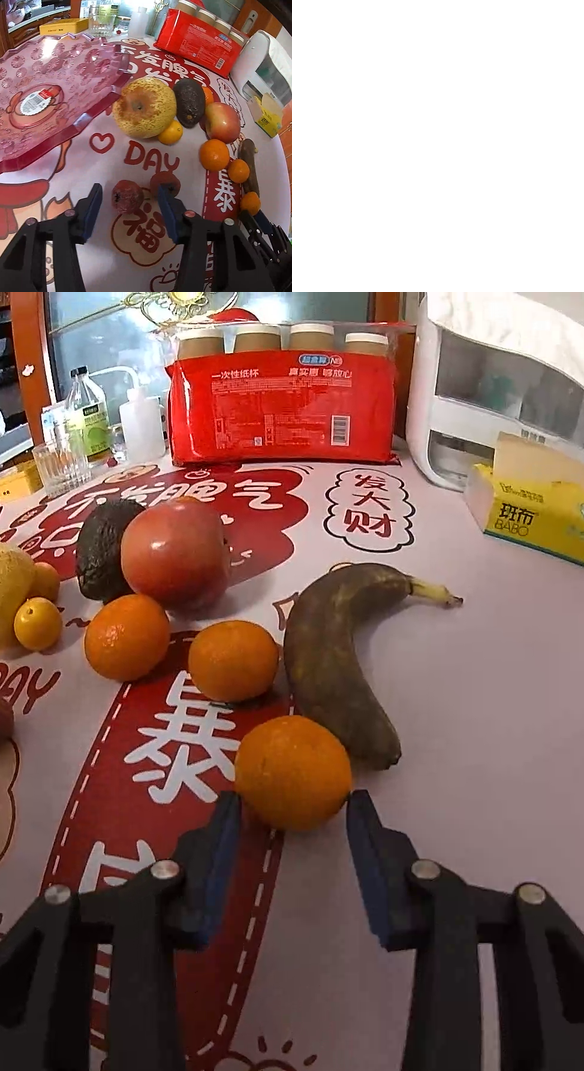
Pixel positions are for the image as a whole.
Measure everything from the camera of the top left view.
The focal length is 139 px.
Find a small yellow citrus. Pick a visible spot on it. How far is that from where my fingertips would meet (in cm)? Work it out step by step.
Where the fingertips would meet: pixel (127, 188), depth: about 13.1 cm
Small yellow citrus: pixel (170, 132), depth: about 15.4 cm
Ahead = object depth - fingertip depth = 15.4 - 13.1 = 2.3 cm
Right of the fingertips: about 5.0 cm
Down from the fingertips: about -5.7 cm
Total distance = sqrt(ahead^2 + right^2 + down^2) = sqrt(2.3^2 + 5.0^2 + (-5.7)^2) = 7.9 cm
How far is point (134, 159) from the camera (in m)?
0.164
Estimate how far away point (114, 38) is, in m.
0.327
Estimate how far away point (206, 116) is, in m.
0.179
